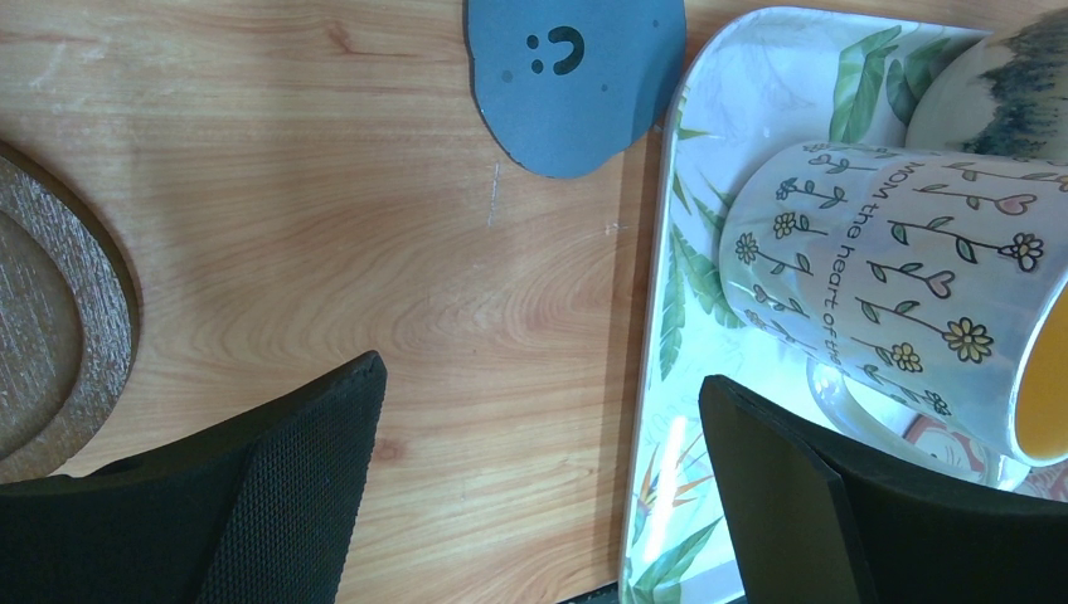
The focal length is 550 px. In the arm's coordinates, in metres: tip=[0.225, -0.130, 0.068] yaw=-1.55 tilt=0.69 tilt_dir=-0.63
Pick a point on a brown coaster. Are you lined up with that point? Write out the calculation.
Brown coaster: pixel (68, 301)
Where the gripper would land if lowered vertically: (469, 307)
Error right in the picture ≈ -0.113 m
Error up in the picture ≈ 0.020 m
Picture right, in the arm's axes = (cos(yaw), sin(yaw)) = (cos(-1.55), sin(-1.55)) = (0.021, -1.000)
Picture up, in the arm's axes = (-sin(yaw), cos(yaw)) = (1.000, 0.021)
Move = error right × picture right + error up × picture up = -0.113 × (0.021, -1.000) + 0.020 × (1.000, 0.021) = (0.018, 0.113) m
New position = tip + move = (0.225, -0.130) + (0.018, 0.113) = (0.243, -0.017) m
Length of the move = √(0.018² + 0.113²) = 0.114 m
Lined up (within 0.02 m)? 0.114 ≥ 0.02, so no
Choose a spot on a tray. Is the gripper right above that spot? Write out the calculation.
Tray: pixel (806, 74)
Where the gripper would land if lowered vertically: (469, 307)
Error right in the picture ≈ 0.148 m
Error up in the picture ≈ 0.086 m
Picture right, in the arm's axes = (cos(yaw), sin(yaw)) = (cos(-1.55), sin(-1.55)) = (0.021, -1.000)
Picture up, in the arm's axes = (-sin(yaw), cos(yaw)) = (1.000, 0.021)
Move = error right × picture right + error up × picture up = 0.148 × (0.021, -1.000) + 0.086 × (1.000, 0.021) = (0.089, -0.146) m
New position = tip + move = (0.225, -0.130) + (0.089, -0.146) = (0.314, -0.276) m
Length of the move = √(0.089² + (-0.146)²) = 0.171 m
Lined up (within 0.02 m)? 0.171 ≥ 0.02, so no
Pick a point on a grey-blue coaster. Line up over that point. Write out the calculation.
Grey-blue coaster: pixel (576, 59)
Where the gripper would land if lowered vertically: (469, 307)
Error right in the picture ≈ 0.038 m
Error up in the picture ≈ 0.085 m
Picture right, in the arm's axes = (cos(yaw), sin(yaw)) = (cos(-1.55), sin(-1.55)) = (0.021, -1.000)
Picture up, in the arm's axes = (-sin(yaw), cos(yaw)) = (1.000, 0.021)
Move = error right × picture right + error up × picture up = 0.038 × (0.021, -1.000) + 0.085 × (1.000, 0.021) = (0.086, -0.036) m
New position = tip + move = (0.225, -0.130) + (0.086, -0.036) = (0.311, -0.166) m
Length of the move = √(0.086² + (-0.036)²) = 0.093 m
Lined up already (within 0.02 m)? 0.093 ≥ 0.02, so no
